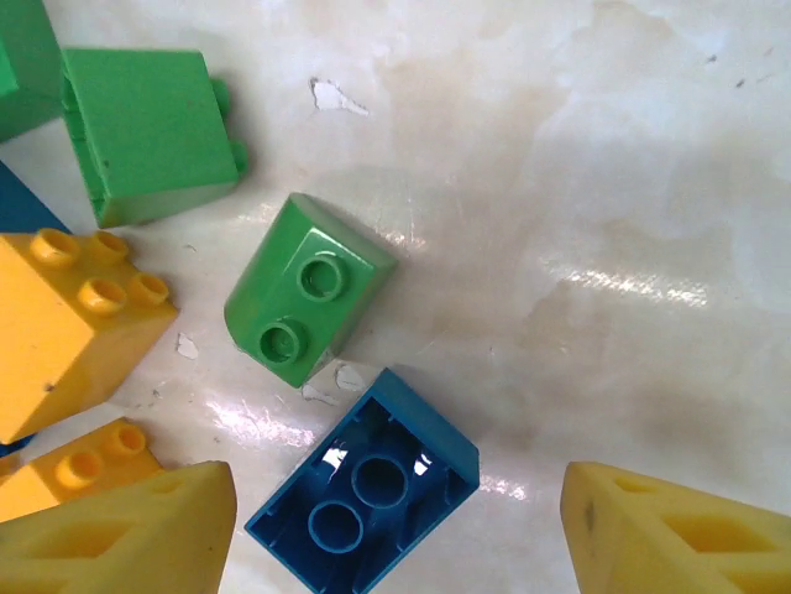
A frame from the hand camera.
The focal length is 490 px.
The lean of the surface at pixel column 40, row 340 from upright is 87°.
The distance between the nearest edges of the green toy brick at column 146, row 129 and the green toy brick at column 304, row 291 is 0.6 in.
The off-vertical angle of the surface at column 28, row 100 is 6°.
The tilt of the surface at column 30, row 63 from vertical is 1°.
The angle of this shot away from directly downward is 11°.
